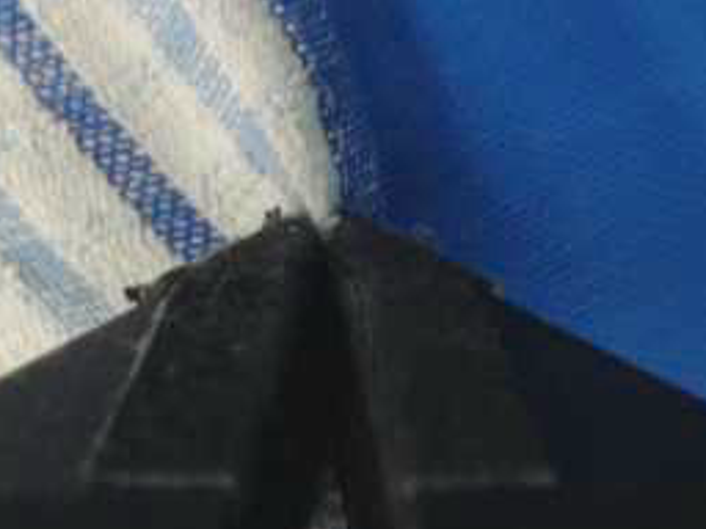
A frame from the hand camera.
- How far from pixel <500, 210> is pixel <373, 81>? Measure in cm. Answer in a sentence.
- distance from pixel <373, 81> to pixel <500, 210> is roughly 1.8 cm
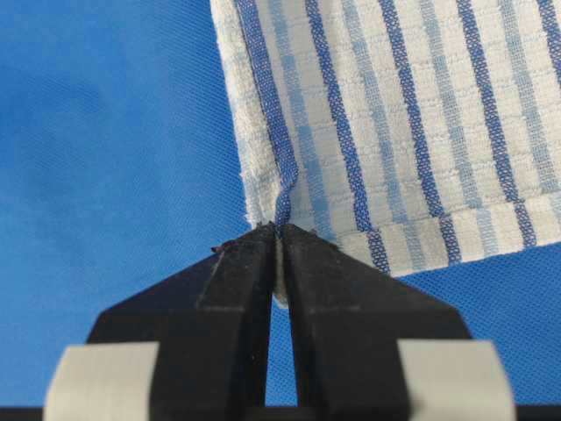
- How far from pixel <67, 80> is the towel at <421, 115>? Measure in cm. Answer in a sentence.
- distance from the towel at <421, 115> to pixel <67, 80> is roughly 13.7 cm
